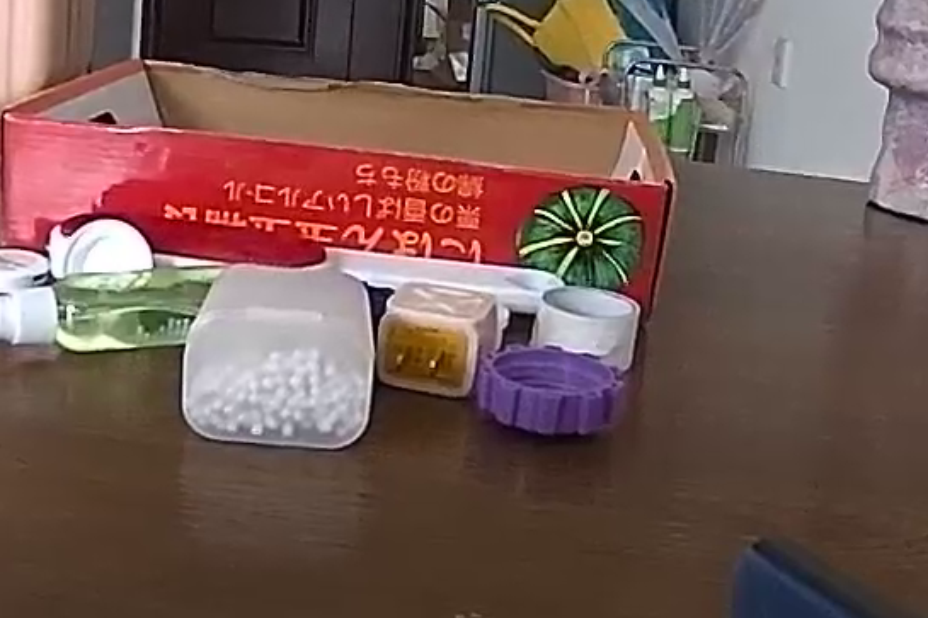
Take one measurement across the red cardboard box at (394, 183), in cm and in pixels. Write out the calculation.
Actual size ≈ 32.1 cm
Edges: (0, 143), (667, 211)
Apparent size = sqrt((667 - 0)^2 + (211 - 143)^2) = 670 px
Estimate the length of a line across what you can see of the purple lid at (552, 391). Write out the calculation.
Actual size ≈ 5.2 cm
Edges: (475, 384), (618, 397)
Apparent size = sqrt((618 - 475)^2 + (397 - 384)^2) = 144 px
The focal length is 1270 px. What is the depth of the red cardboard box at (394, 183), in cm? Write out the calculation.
Distance = focal length * actual size / apparent size = 1270 * 32.1 / 670 = 60.8 cm
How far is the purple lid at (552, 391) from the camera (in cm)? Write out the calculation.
Distance = focal length * actual size / apparent size = 1270 * 5.2 / 144 = 45.9 cm
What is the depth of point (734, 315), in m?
0.613
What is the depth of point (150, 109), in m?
0.816
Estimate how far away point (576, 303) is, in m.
0.546
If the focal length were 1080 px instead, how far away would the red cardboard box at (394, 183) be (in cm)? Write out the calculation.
Distance = focal length * actual size / apparent size = 1080 * 32.1 / 670 = 51.7 cm
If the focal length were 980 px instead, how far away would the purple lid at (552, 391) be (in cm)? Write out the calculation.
Distance = focal length * actual size / apparent size = 980 * 5.2 / 144 = 35.4 cm
